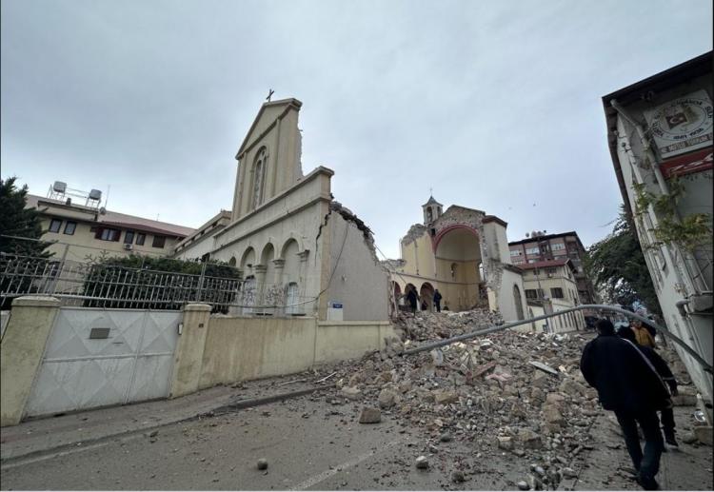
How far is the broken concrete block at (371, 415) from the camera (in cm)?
483.6
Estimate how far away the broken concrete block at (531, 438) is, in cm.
369.9
